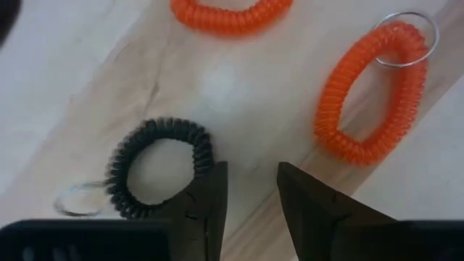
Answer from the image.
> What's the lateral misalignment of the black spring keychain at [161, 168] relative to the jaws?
4.5 cm to the left.
